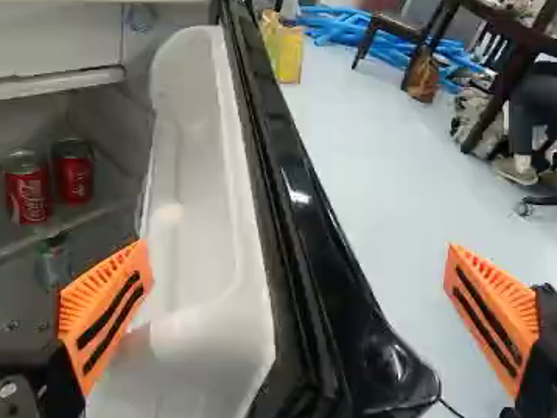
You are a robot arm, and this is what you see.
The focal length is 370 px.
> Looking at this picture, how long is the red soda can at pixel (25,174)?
It's about 11.4cm long.
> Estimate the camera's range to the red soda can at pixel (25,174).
51.5cm, roughly.
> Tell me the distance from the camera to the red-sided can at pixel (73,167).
The depth is 57.6cm.
